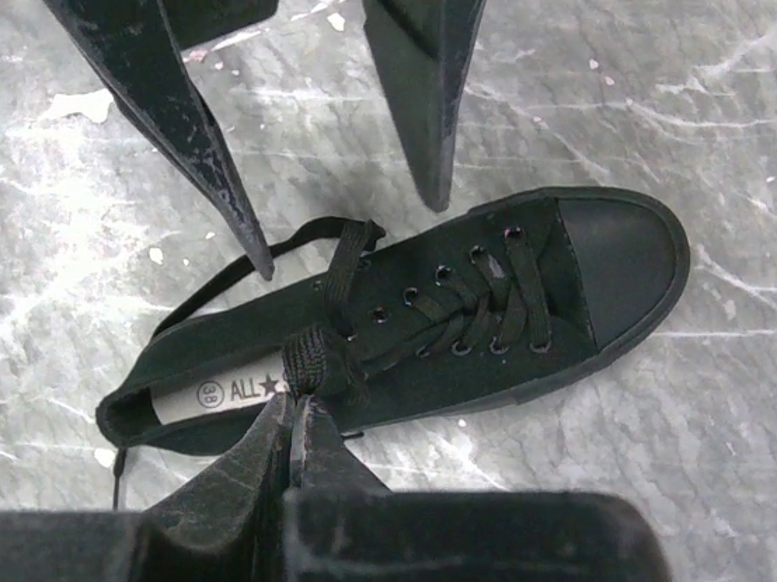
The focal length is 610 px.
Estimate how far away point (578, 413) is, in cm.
29.4
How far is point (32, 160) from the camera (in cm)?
30.3
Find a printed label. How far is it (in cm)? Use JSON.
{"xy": [244, 386], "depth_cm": 25.5}
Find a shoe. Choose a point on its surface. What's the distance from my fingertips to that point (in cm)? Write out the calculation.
Where the fingertips would meet: pixel (300, 410), depth ≈ 14.9 cm
Shoe: pixel (504, 302), depth ≈ 24.6 cm
Ahead = object depth - fingertip depth = 24.6 - 14.9 = 9.7 cm
Right of the fingertips ≈ 7.9 cm
Down from the fingertips ≈ -3.1 cm
Straight-line distance = √(ahead² + right² + down²) = √(9.7² + 7.9² + (-3.1)²) = 12.9 cm
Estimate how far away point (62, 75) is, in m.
0.299
